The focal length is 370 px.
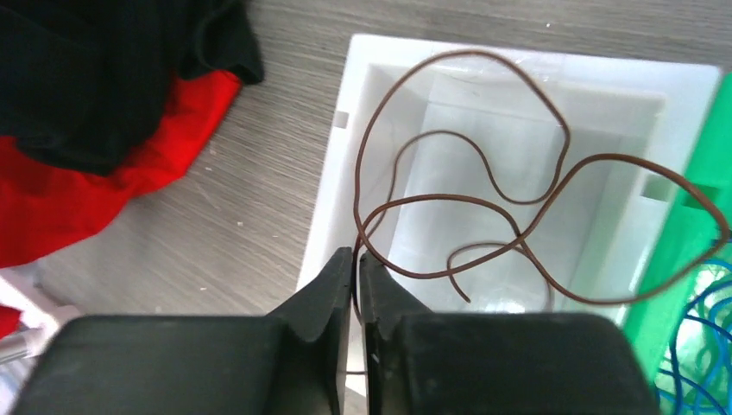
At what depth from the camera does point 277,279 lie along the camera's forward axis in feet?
0.913

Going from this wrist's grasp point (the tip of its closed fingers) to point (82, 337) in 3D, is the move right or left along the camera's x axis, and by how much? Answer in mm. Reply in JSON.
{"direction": "left", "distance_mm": 23}

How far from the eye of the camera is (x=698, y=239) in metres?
0.104

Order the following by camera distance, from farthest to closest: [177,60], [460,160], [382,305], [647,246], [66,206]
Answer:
[66,206] > [177,60] > [460,160] > [647,246] > [382,305]

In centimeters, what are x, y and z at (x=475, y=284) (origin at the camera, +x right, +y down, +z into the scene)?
(6.3, 4.0, 20.8)

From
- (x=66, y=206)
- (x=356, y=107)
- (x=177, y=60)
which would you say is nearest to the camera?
(x=356, y=107)

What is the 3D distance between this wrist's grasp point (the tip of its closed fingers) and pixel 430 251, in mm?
83

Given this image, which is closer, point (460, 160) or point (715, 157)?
point (715, 157)

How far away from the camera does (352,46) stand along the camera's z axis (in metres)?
0.153

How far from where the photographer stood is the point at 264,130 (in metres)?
0.277

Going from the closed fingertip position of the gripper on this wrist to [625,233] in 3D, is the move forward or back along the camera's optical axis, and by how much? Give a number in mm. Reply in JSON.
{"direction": "back", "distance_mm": 36}

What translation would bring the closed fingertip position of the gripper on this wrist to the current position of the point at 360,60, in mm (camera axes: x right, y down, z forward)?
(3, -80, 2)

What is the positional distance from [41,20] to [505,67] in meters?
0.246

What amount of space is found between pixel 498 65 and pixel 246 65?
7.33 inches

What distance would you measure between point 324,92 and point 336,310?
0.196m

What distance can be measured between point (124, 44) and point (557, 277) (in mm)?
302

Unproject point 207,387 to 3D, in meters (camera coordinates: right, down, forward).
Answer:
(-0.013, 0.015, 0.031)

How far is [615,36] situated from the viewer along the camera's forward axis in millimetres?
174

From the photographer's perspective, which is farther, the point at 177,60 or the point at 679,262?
the point at 177,60

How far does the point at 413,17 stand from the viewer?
0.220 m

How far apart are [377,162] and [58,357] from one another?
15.7 cm

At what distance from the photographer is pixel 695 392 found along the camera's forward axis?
0.162 m

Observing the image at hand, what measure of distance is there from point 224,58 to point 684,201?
25.8 centimetres

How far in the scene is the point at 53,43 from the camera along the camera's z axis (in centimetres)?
19.8

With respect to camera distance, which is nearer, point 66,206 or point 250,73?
point 250,73

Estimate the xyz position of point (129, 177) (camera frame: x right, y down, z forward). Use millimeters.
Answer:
(-201, -30, 321)

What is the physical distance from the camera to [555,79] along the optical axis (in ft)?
0.395
